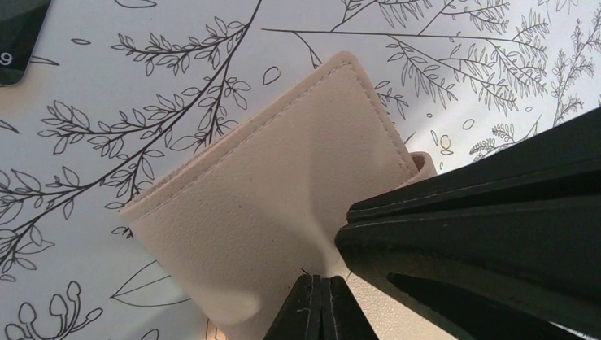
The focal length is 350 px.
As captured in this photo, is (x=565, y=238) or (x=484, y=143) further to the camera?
(x=484, y=143)

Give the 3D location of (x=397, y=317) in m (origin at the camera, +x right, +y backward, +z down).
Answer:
(0.030, -0.109, 0.046)

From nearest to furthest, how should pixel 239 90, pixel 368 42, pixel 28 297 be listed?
pixel 28 297 < pixel 239 90 < pixel 368 42

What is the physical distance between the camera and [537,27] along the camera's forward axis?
17.0 cm

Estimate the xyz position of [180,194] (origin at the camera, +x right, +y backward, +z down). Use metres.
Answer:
(-0.027, -0.081, 0.006)

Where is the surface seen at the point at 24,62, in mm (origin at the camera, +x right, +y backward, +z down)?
(-60, -79, -24)

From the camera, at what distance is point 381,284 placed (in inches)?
3.46

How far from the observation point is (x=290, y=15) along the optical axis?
0.354 ft

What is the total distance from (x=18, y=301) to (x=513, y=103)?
0.194 m

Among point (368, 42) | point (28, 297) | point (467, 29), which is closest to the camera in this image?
point (28, 297)

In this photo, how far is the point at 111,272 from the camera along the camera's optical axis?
8.8 cm

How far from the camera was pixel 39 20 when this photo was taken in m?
0.080

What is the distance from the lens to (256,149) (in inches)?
3.42

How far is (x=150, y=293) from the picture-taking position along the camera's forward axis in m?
0.093

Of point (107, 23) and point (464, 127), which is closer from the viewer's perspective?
point (107, 23)

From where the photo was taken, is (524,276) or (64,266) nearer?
(524,276)

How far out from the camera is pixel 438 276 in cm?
6.5

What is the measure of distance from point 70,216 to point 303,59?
0.249 feet

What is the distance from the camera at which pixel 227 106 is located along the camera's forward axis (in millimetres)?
100

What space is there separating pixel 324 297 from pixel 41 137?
0.240 feet

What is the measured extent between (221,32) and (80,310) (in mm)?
79

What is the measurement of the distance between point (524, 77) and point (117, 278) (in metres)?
0.188
